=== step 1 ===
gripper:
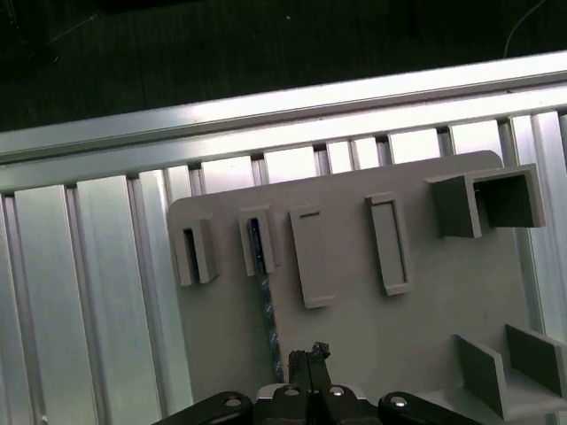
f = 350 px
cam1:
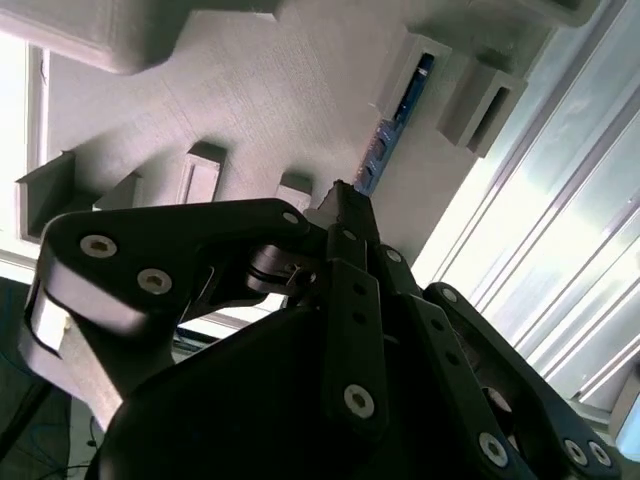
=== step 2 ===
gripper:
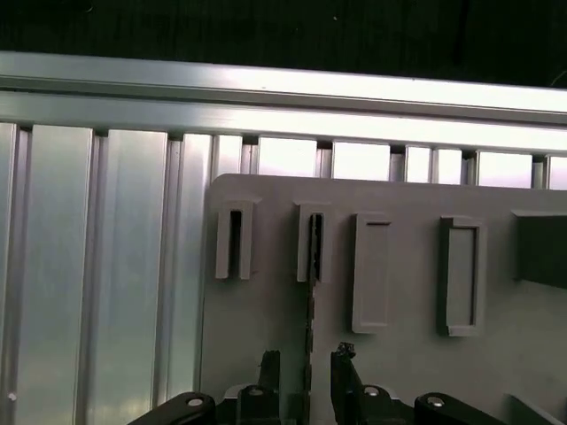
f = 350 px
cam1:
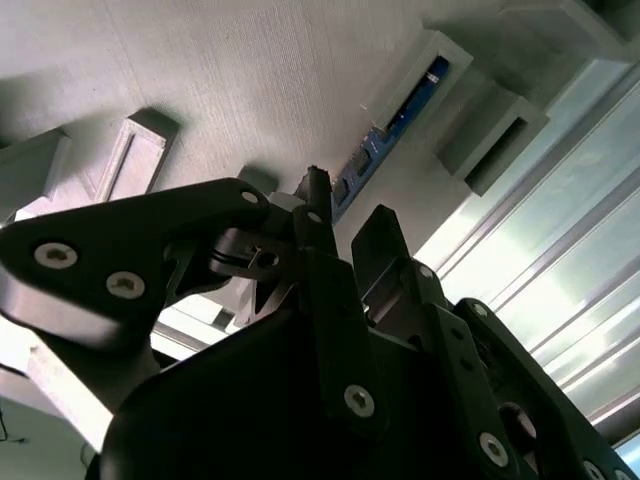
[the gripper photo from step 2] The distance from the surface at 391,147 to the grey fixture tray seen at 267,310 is 108 millimetres.
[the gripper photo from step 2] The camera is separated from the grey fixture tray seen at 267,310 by 178 millimetres.
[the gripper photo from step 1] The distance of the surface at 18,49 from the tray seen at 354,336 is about 1307 millimetres.
